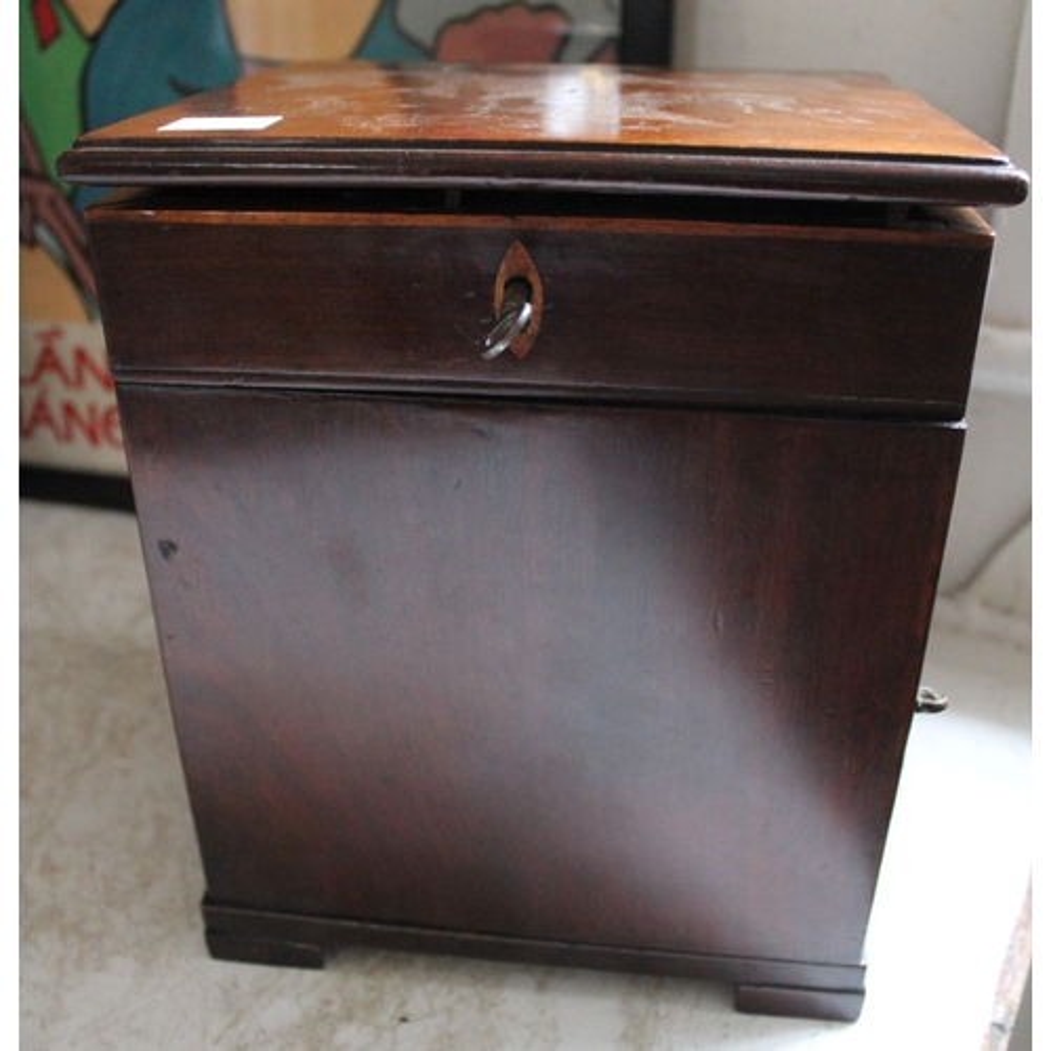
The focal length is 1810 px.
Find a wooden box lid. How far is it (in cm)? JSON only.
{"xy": [555, 137], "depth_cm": 50.6}
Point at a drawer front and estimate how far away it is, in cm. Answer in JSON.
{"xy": [585, 312], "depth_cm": 51.5}
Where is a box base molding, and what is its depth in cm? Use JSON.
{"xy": [335, 936], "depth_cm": 62.9}
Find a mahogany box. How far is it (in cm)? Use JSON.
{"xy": [549, 501], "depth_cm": 54.1}
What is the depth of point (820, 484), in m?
0.53
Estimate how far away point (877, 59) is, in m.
0.74
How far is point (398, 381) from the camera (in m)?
0.53
